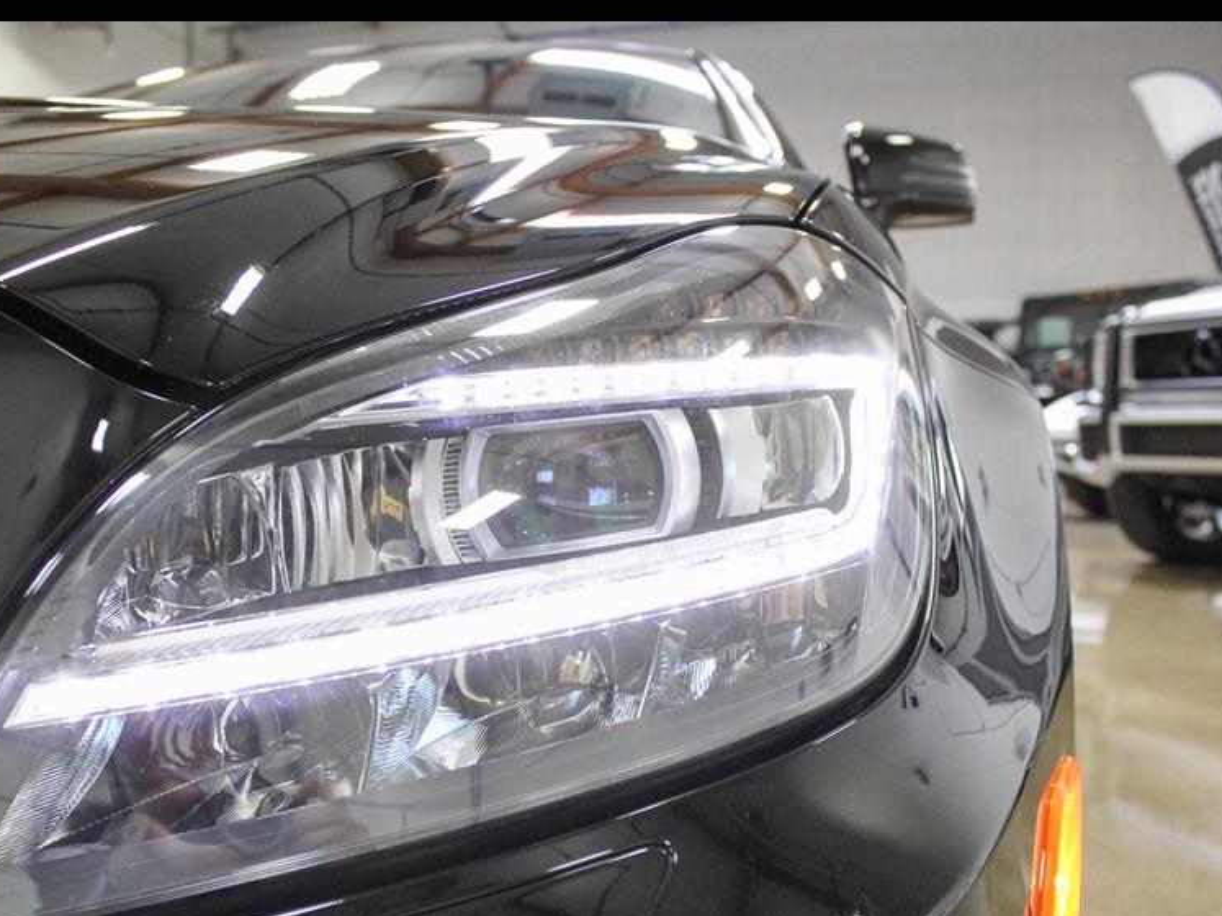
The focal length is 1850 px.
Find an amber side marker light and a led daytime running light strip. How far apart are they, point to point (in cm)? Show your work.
Amber side marker light: at (1054, 879), depth ~ 105.6 cm
Led daytime running light strip: at (475, 607), depth ~ 92.0 cm
Difference in the image plane ~ 36.5 cm
Depth difference = 105.6 - 92.0 = 13.6 cm
Distance = sqrt(difference in the image plane**2 + depth difference**2) = sqrt(36.5**2 + 13.6**2) = 39.0 cm
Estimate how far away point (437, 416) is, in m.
0.926
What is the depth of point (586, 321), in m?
0.946
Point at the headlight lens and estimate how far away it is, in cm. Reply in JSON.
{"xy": [437, 596], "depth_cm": 91.8}
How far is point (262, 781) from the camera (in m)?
0.901
